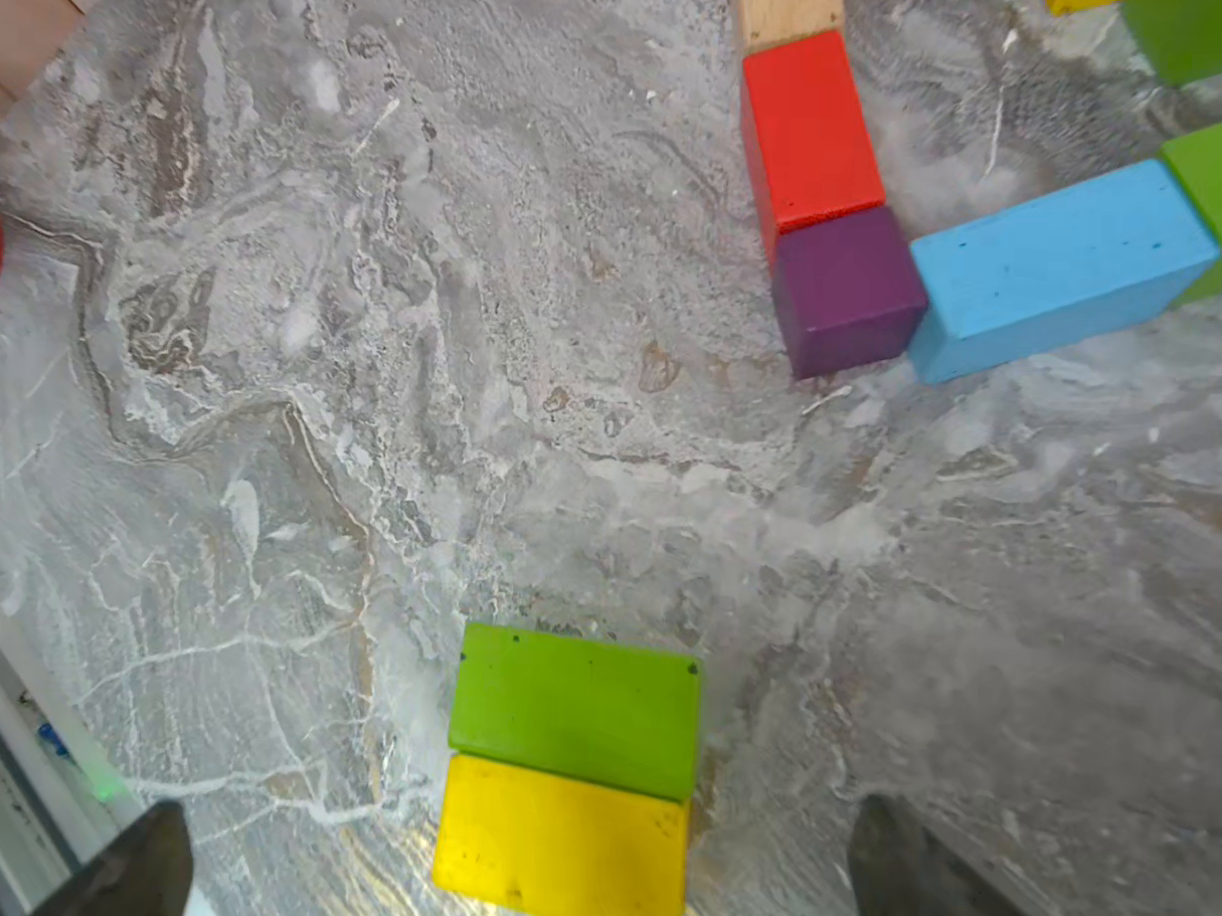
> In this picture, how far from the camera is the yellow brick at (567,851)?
154 millimetres
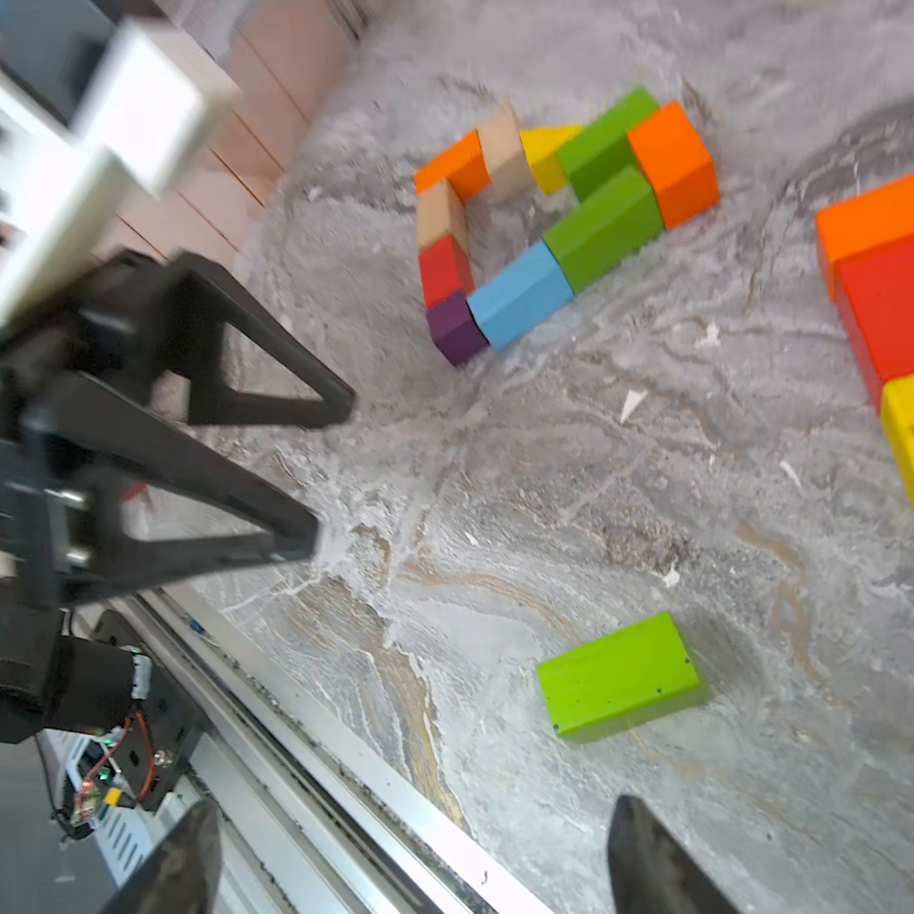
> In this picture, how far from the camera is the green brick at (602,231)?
334 millimetres
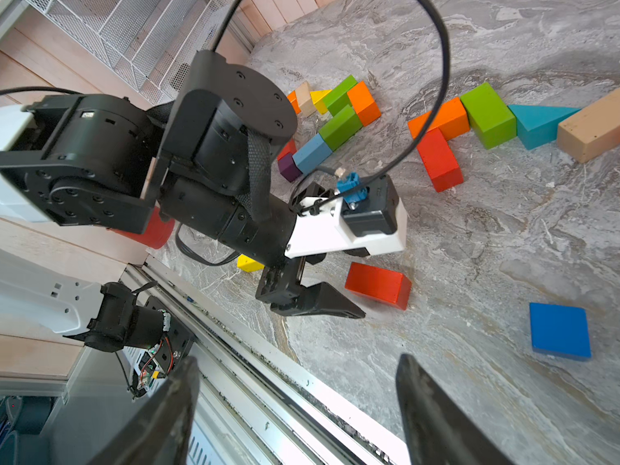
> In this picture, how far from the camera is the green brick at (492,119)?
286 millimetres
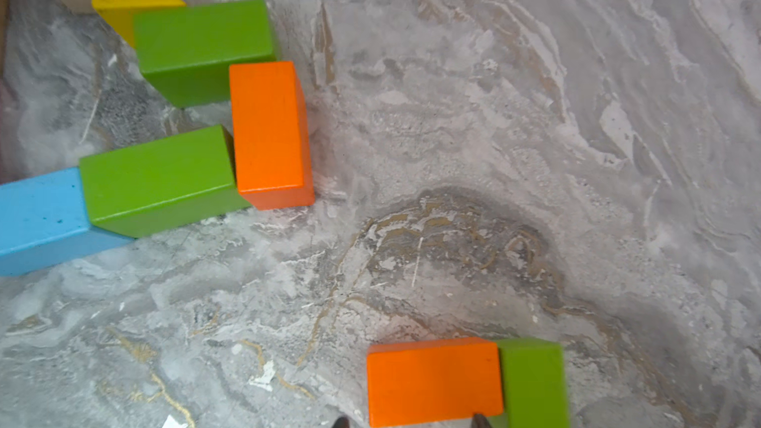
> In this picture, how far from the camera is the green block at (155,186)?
146 millimetres
